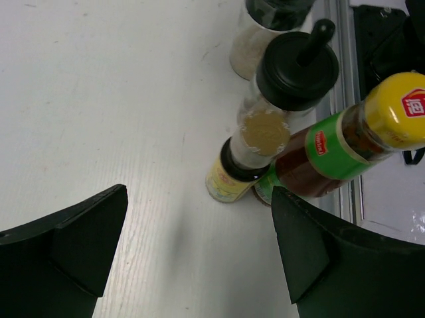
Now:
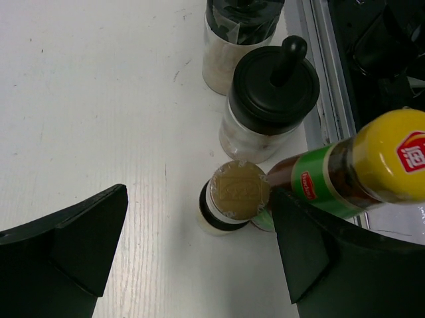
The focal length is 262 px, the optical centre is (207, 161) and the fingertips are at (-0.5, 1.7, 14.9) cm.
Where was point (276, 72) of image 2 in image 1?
[302, 54]
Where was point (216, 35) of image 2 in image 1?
[252, 18]
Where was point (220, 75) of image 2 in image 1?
[246, 58]
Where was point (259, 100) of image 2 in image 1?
[286, 77]
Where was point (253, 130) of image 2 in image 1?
[276, 105]
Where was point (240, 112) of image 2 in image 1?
[265, 86]
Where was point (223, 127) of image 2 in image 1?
[243, 105]
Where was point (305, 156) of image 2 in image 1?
[317, 124]
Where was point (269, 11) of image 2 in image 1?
[303, 2]
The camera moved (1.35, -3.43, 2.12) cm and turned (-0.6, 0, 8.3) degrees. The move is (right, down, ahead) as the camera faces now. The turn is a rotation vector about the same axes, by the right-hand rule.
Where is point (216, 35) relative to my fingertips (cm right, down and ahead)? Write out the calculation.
In image 1: (252, 18)
Lens distortion: small
Without the rotation = (252, 18) rotated by (0.6, 0, -8.3) degrees = (231, 9)
Disparity in y = 9 − 35 = -26 px
Pixels from centre = 9 − 161 = -152 px
Depth = (focal length × move down − pixels from centre × move ahead) / disparity = (262 × (-3.43) − (-152) × 2.12) / (-26) = (-898.66 − (-322.24)) / (-26) = -576.42 / (-26) = 22.2 cm
Right of the camera = (x − centre x) × depth / focal length = (216 − 207) × 22.2 / 262 = 0.8 cm
Down from the camera = (y − centre y) × depth / focal length = (35 − 161) × 22.2 / 262 = -10.7 cm
From the fingertips = (right, down, depth) − fingertips = (0.8, -10.7, 22.2) − (-0.5, 1.7, 14.9) = (1.3, -12.4, 7.3) cm
Between the fingers? no
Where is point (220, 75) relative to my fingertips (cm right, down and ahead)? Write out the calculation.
In image 1: (246, 58)
Lens distortion: small
Without the rotation = (246, 58) rotated by (0.6, 0, -8.3) degrees = (231, 50)
Disparity in y = 50 − 75 = -25 px
Pixels from centre = 50 − 161 = -111 px
Depth = (focal length × move down − pixels from centre × move ahead) / disparity = (262 × (-3.43) − (-111) × 2.12) / (-25) = (-898.66 − (-235.32)) / (-25) = -663.34 / (-25) = 26.5 cm
Right of the camera = (x − centre x) × depth / focal length = (220 − 207) × 26.5 / 262 = 1.3 cm
Down from the camera = (y − centre y) × depth / focal length = (75 − 161) × 26.5 / 262 = -8.7 cm
From the fingertips = (right, down, depth) − fingertips = (1.3, -8.7, 26.5) − (-0.5, 1.7, 14.9) = (1.8, -10.4, 11.6) cm
Between the fingers? no
